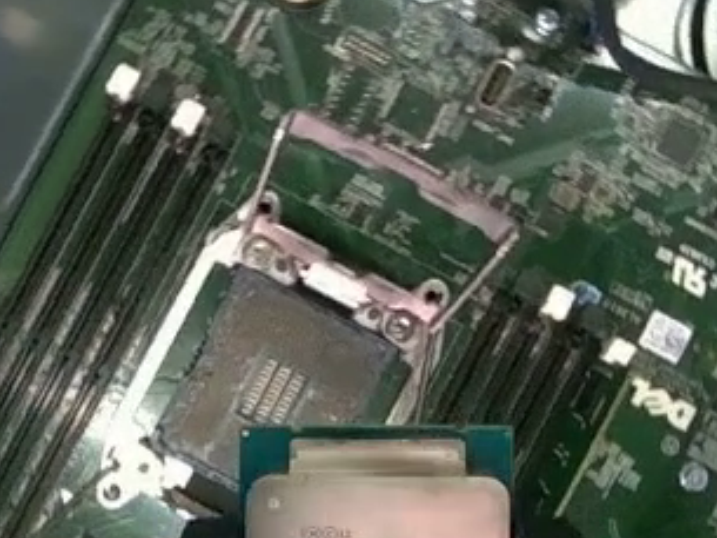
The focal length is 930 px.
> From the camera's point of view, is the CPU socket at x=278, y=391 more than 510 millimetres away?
No
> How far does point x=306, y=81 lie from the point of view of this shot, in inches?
10.8 inches
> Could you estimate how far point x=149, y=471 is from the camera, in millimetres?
273 millimetres
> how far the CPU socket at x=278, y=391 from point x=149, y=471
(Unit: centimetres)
4.4 centimetres
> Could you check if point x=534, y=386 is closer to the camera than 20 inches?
Yes
